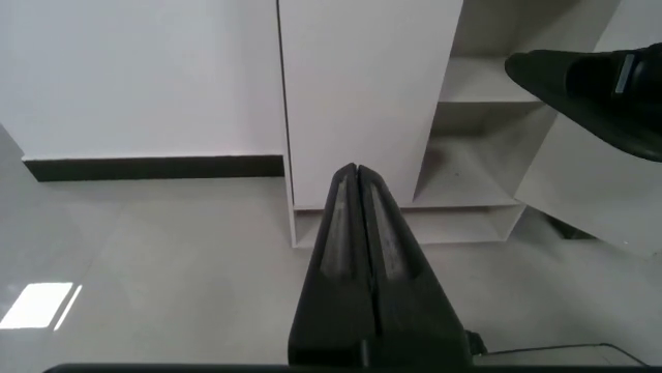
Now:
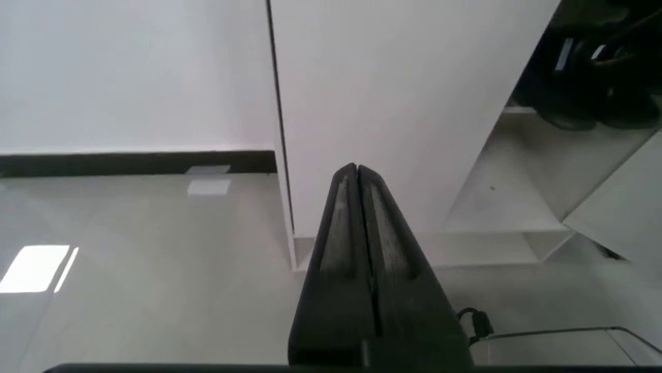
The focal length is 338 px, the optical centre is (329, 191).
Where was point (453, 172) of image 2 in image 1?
[414, 145]
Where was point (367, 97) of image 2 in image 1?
[342, 80]
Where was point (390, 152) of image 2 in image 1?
[363, 127]
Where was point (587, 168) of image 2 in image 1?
[526, 148]
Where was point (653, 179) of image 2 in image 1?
[571, 148]
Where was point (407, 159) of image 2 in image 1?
[376, 132]
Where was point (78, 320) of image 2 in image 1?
[100, 292]
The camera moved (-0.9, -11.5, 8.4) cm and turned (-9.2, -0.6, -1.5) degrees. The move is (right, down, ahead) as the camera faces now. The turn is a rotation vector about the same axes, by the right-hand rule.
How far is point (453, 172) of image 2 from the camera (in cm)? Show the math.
Match in image 1: (414, 145)
Lens distortion: small
Without the rotation = (414, 145) rotated by (9.2, 0.6, 1.5) degrees = (423, 90)
Disparity in y = 90 - 172 = -82 px
Pixels from centre = 90 - 191 = -101 px
Depth = (focal length · move down - pixels from centre · move ahead) / disparity = (338 · (-11.5) - (-101) · 8.4) / (-82) = (-3887 - (-848.4)) / (-82) = -3038.6 / (-82) = 37.1 cm
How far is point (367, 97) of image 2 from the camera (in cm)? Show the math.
Match in image 1: (342, 80)
Lens distortion: small
Without the rotation = (342, 80) rotated by (9.2, 0.6, 1.5) degrees = (350, 16)
Disparity in y = 16 - 97 = -81 px
Pixels from centre = 16 - 191 = -175 px
Depth = (focal length · move down - pixels from centre · move ahead) / disparity = (338 · (-11.5) - (-175) · 8.4) / (-81) = (-3887 - (-1470)) / (-81) = -2417 / (-81) = 29.8 cm
